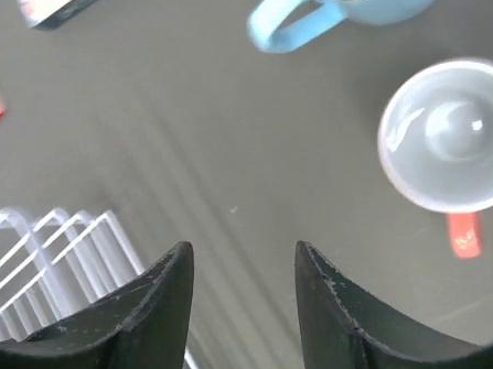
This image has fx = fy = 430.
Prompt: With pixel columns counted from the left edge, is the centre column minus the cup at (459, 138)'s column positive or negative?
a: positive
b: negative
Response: b

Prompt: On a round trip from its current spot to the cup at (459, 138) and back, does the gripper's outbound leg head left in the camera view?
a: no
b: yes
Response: a

